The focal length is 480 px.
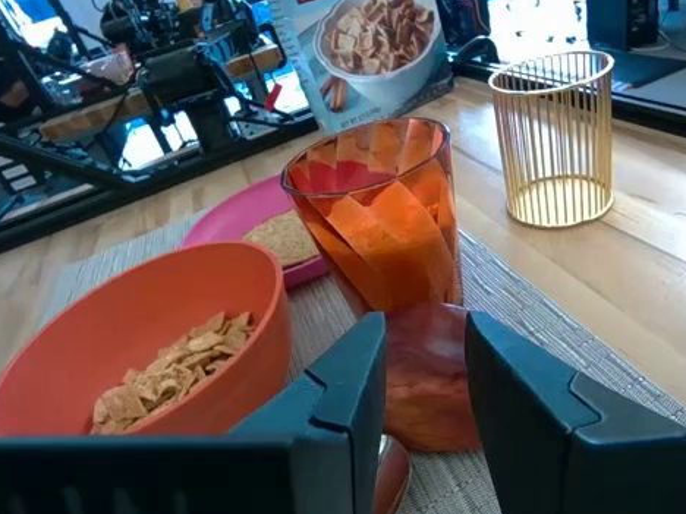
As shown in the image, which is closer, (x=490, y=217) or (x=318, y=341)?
(x=318, y=341)

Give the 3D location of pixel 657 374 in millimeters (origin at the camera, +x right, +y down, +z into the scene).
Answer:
(151, 57, 213)

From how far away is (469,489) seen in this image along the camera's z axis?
199 mm

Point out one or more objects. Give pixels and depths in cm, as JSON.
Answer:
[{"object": "fruit", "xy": [422, 380], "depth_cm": 19.2}]

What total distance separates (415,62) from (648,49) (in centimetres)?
290.2

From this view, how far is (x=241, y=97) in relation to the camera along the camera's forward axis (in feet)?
2.19

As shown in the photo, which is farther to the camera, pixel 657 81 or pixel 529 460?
pixel 657 81

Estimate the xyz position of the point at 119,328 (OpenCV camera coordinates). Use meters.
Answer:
(-0.136, 0.044, 0.306)

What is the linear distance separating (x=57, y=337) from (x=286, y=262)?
6.03 inches

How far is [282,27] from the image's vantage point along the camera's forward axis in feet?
1.73

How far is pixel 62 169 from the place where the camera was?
2.166 ft

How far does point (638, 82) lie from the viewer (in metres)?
2.35

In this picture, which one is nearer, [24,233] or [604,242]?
[604,242]

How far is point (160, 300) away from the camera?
0.32 m

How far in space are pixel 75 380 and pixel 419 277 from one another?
201 millimetres

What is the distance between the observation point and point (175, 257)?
1.037 feet

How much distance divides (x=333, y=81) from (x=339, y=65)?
0.02m

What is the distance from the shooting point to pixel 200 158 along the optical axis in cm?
68.1
